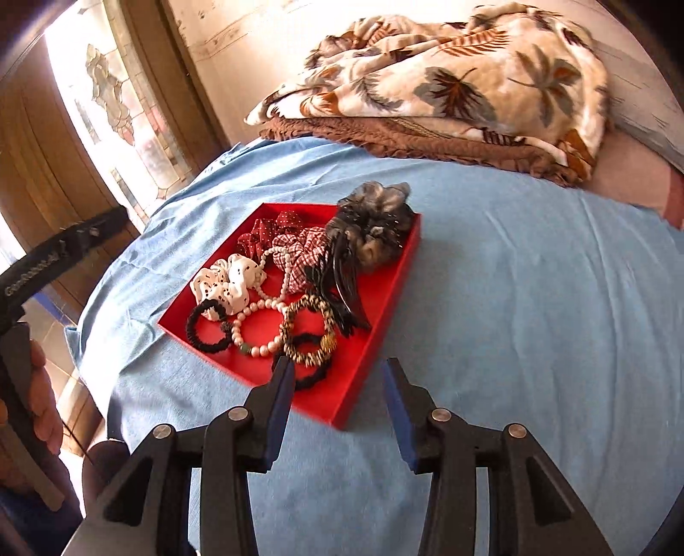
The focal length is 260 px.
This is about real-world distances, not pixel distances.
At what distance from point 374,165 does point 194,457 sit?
0.51m

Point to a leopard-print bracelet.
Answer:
(308, 333)

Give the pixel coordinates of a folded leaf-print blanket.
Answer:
(449, 81)

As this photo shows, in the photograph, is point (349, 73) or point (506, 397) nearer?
point (506, 397)

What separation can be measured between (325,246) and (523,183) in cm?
36.6

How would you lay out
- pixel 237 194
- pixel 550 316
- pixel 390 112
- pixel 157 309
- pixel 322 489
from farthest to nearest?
1. pixel 237 194
2. pixel 390 112
3. pixel 157 309
4. pixel 550 316
5. pixel 322 489

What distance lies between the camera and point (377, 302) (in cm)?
25.2

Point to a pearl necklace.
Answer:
(284, 264)

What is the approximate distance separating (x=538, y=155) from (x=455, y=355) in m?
0.42

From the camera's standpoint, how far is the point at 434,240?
0.966 ft

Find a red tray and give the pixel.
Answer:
[384,299]

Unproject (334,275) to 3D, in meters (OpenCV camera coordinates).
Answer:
(-0.003, -0.019, 0.247)

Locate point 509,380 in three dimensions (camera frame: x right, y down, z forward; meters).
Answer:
(0.142, 0.070, 0.174)

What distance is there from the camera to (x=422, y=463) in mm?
62

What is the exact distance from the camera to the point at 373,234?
0.27m

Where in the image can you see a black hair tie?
(205, 327)

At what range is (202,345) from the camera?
0.23 meters

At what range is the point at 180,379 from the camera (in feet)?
0.78

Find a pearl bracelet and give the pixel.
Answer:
(261, 309)

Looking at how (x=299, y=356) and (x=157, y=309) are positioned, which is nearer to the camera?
(x=299, y=356)

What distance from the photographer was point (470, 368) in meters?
0.19

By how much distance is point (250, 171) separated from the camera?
570 mm

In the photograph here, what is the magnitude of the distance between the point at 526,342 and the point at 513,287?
0.06 metres
